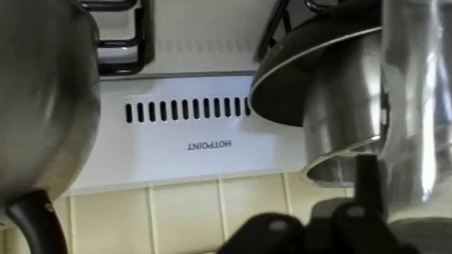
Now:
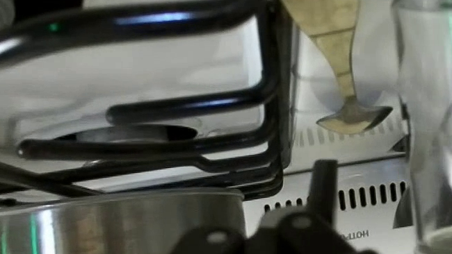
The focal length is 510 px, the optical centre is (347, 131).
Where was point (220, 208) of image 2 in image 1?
[72, 19]
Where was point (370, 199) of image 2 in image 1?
[235, 110]
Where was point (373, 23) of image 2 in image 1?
out of view
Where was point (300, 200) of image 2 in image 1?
[164, 101]
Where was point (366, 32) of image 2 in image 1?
out of view
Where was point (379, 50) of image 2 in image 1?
out of view
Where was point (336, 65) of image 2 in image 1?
out of view
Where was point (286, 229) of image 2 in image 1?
on the gripper
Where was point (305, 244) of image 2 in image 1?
on the gripper
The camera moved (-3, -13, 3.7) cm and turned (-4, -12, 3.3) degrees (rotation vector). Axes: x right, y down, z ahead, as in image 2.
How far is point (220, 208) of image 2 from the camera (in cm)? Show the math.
Match in image 1: (72, 19)
Lens distortion: small
Corrected for the turn = (72, 19) rotated by (4, 12, -3.3) degrees = (188, 4)
Disparity in y = 4 - 208 = -204 px
Pixels from centre = 4 - 131 = -127 px
Depth = (focal length × move down - pixels from centre × move ahead) / disparity = (510 × (-13) - (-127) × 3.7) / (-204) = (-6630 - (-469.9)) / (-204) = -6160.1 / (-204) = 30.2 cm
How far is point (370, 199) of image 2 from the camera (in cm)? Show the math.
Match in image 1: (235, 110)
Lens distortion: small
Corrected for the turn = (235, 110) rotated by (4, 12, -3.3) degrees = (341, 78)
Disparity in y = 78 - 199 = -121 px
Pixels from centre = 78 - 131 = -53 px
Depth = (focal length × move down - pixels from centre × move ahead) / disparity = (510 × (-13) - (-53) × 3.7) / (-121) = (-6630 - (-196.1)) / (-121) = -6433.9 / (-121) = 53.2 cm
